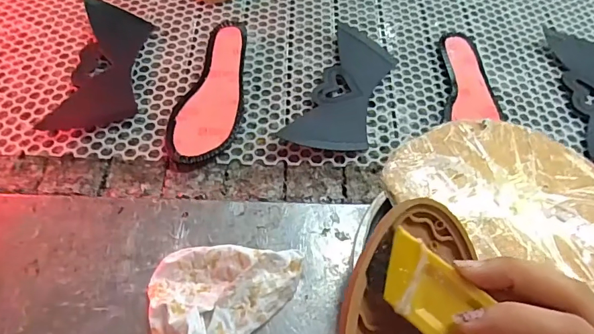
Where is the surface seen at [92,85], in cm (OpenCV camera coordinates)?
(-24.8, -9.9, 52.1)

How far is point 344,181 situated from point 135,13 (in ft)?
1.235

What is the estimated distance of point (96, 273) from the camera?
1.252 feet

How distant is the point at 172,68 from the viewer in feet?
1.805

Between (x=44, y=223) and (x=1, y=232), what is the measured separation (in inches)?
1.47

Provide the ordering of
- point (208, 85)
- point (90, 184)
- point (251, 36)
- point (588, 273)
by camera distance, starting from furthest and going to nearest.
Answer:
point (251, 36) → point (208, 85) → point (90, 184) → point (588, 273)

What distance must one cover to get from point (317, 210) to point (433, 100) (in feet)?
0.753

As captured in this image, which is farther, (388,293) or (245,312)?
(245,312)

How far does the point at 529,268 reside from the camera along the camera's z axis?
190mm

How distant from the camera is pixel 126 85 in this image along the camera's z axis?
525 mm

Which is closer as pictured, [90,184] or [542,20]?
[90,184]

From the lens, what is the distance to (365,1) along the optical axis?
2.116 ft

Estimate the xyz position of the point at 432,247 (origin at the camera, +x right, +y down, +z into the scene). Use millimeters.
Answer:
(75, 44, 237)

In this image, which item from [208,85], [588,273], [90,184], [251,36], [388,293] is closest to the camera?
[388,293]

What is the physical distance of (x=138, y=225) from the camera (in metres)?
0.409

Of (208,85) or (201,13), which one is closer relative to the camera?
(208,85)

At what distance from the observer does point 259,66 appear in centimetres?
56.3

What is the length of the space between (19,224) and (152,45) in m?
0.279

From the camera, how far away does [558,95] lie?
561 mm

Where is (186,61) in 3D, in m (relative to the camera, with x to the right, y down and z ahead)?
(-0.143, -0.137, 0.558)

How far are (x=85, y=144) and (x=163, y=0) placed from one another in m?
0.257

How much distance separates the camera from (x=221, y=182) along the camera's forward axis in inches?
18.57

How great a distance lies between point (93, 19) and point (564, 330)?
606mm
